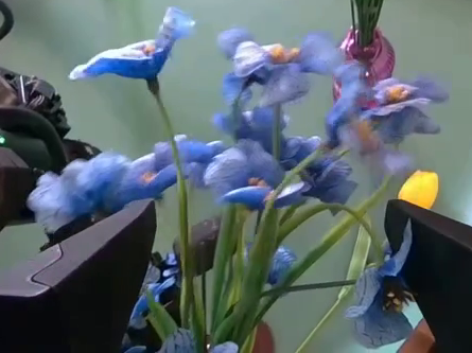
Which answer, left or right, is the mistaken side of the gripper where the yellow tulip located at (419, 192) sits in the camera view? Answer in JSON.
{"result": "left"}

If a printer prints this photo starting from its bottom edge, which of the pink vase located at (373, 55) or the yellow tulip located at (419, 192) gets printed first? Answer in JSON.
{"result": "the yellow tulip"}

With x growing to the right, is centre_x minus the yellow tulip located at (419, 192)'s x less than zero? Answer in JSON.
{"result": "yes"}

